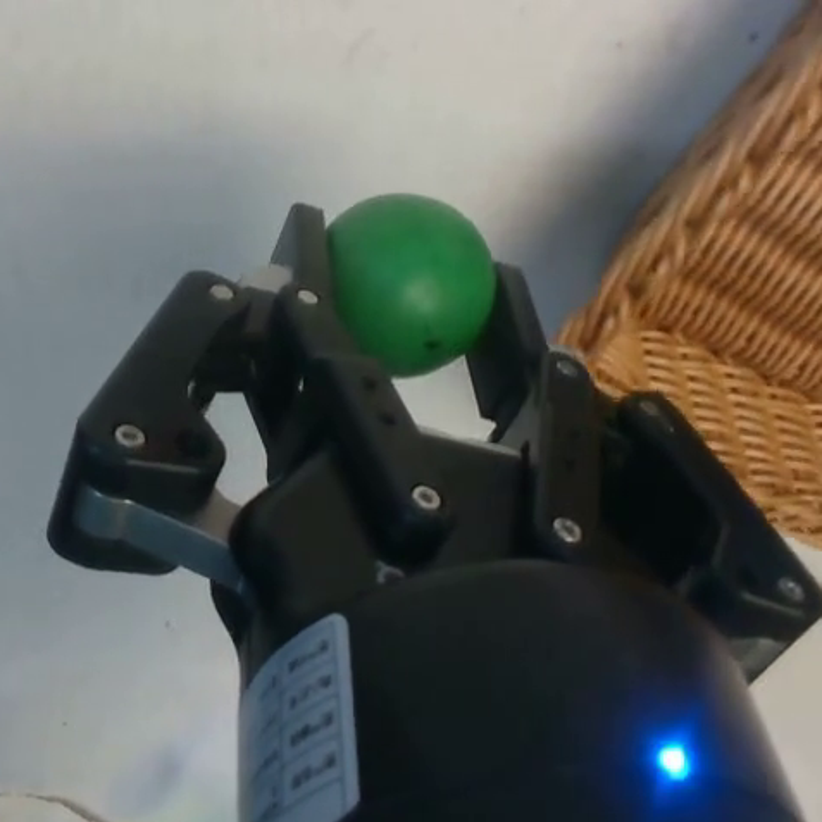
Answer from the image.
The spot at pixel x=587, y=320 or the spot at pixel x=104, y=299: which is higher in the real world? spot at pixel x=587, y=320
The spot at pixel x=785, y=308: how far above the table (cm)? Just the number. 1.5
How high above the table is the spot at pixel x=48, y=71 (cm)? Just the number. 0.0
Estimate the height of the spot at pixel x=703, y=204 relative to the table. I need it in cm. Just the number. 6.3
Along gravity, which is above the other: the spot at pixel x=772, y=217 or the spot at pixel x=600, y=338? spot at pixel x=600, y=338
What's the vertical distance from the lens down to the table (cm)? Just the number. 32.8
